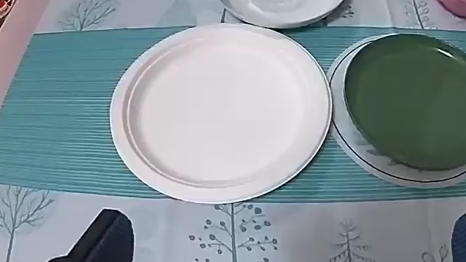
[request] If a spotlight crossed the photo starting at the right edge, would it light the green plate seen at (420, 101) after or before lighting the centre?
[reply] Before
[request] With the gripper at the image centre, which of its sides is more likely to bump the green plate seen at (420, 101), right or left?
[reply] Right
